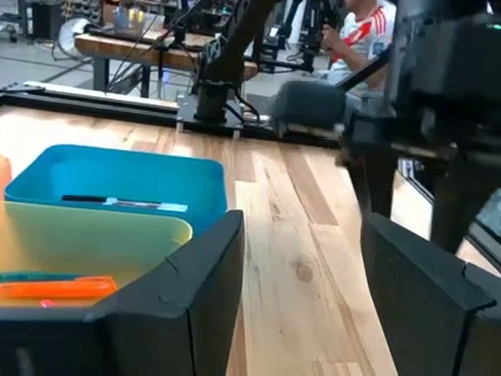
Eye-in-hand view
**Question:** where's the yellow tray at (33, 244) from the tool tip, lateral vertical and depth
Give it in cm. Just the number. Use signs: + is right and down and forward.
**Answer:** -20.5, +10.9, +16.9

